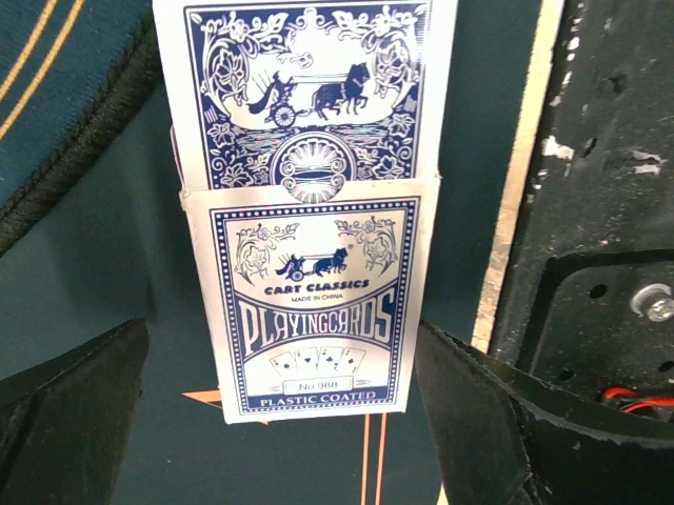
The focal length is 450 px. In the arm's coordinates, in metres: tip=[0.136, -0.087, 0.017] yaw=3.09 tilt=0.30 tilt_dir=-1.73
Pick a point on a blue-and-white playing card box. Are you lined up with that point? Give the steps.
Blue-and-white playing card box: pixel (305, 81)
Going straight down, the gripper lands at: (280, 330)
Offset right in the image ≈ 0.007 m
Offset up in the image ≈ 0.078 m
Image right, in the arm's axes = (cos(yaw), sin(yaw)) = (cos(3.09), sin(3.09)) = (-0.999, 0.052)
Image up, in the arm's axes = (-sin(yaw), cos(yaw)) = (-0.052, -0.999)
Move = offset right × image right + offset up × image up = 0.007 × (-0.999, 0.052) + 0.078 × (-0.052, -0.999) = (-0.011, -0.078) m
Goal = tip + move = (0.136, -0.087) + (-0.011, -0.078) = (0.125, -0.165) m
Length of the move = √((-0.011)² + (-0.078)²) = 0.079 m
Lined up (within 0.02 m)? 0.079 ≥ 0.02, so no
